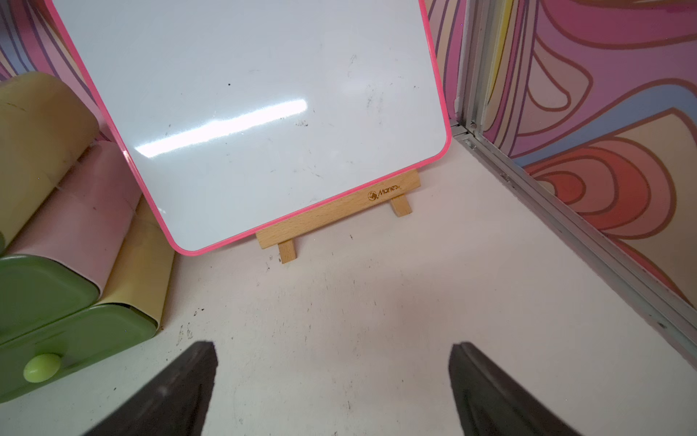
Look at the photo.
In camera coordinates, the surface at x=207, y=307 has a depth of 293 mm.
Along the camera's viewing axis, the surface at x=336, y=66 is 261 mm out.
The camera sees the surface at x=47, y=314 at a depth of 221 mm.
In camera coordinates, the surface at x=102, y=82 has a depth of 239 mm.
